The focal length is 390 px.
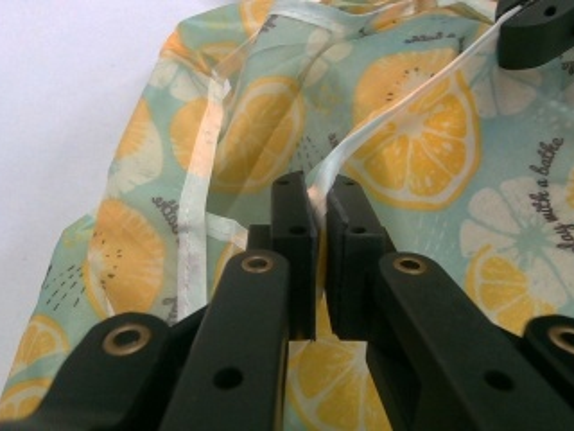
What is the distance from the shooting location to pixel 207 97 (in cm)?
14.0

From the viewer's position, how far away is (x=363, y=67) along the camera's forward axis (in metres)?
0.128

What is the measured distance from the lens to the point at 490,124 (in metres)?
0.123

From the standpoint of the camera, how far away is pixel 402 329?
6.2cm

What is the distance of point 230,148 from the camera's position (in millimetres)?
123

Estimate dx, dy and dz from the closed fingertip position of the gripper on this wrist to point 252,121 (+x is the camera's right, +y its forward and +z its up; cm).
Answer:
(-1.6, 1.8, 2.6)

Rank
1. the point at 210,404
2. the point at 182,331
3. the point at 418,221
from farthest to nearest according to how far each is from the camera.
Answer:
the point at 418,221 > the point at 182,331 > the point at 210,404

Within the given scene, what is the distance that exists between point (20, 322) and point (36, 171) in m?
0.071

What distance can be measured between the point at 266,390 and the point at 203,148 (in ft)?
0.295

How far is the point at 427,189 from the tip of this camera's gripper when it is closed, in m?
0.038

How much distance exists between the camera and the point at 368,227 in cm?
8.2

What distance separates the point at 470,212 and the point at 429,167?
0.059ft

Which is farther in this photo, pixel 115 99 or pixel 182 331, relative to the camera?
pixel 115 99

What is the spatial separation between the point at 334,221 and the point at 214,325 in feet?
0.131

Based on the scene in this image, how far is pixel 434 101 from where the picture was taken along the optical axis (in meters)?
0.119

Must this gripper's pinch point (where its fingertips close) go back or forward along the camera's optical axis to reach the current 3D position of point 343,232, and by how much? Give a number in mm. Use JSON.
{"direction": "back", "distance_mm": 26}

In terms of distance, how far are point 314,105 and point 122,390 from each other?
0.106 meters

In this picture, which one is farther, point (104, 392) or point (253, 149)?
point (253, 149)

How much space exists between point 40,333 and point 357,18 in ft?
0.509

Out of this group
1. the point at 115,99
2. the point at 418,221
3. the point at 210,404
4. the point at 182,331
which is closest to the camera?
the point at 210,404

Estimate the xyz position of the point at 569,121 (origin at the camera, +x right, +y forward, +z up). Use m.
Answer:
(0.096, 0.131, 0.032)

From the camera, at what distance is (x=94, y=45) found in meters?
0.224

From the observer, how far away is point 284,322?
2.44 inches

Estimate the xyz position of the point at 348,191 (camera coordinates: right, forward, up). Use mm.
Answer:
(15, 97, 6)

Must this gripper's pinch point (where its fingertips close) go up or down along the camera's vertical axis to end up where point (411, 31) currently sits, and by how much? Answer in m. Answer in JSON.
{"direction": "up", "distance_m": 0.060}

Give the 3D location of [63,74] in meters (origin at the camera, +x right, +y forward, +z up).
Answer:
(-0.122, 0.210, 0.077)
